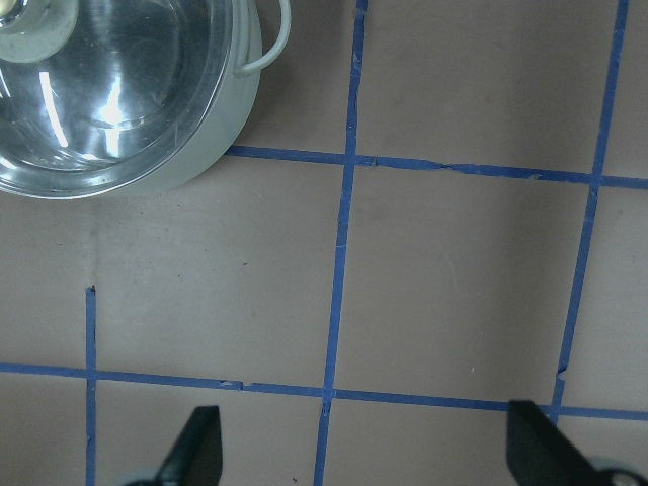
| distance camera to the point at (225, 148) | 15.8 in |
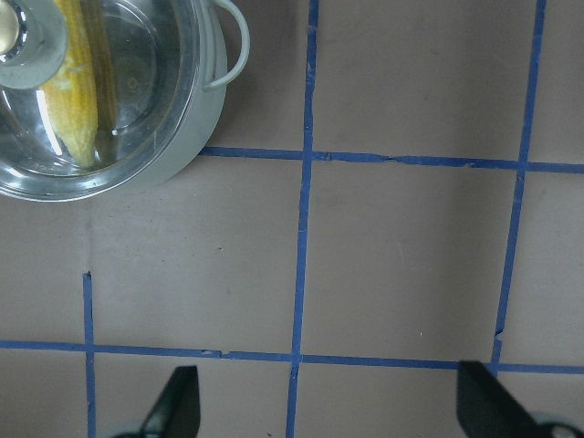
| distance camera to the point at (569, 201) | 18.5 in |
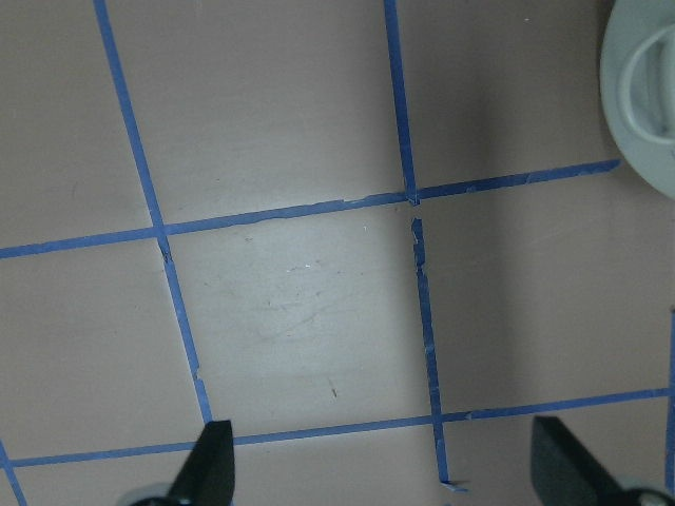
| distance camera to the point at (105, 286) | 18.8 in |
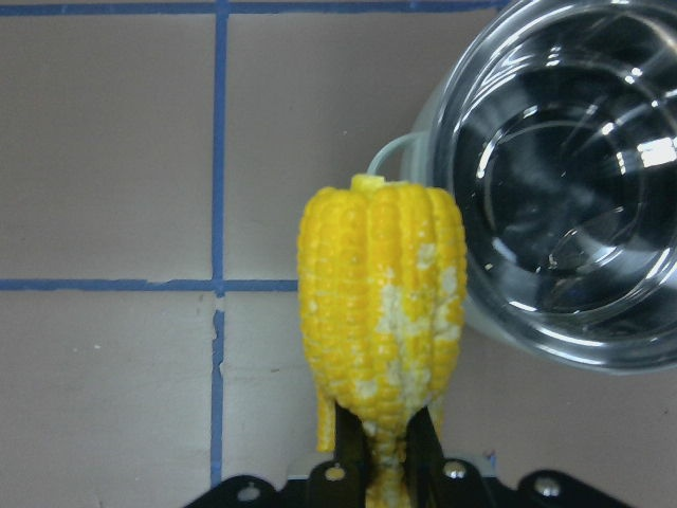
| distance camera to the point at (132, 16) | 16.8 in |
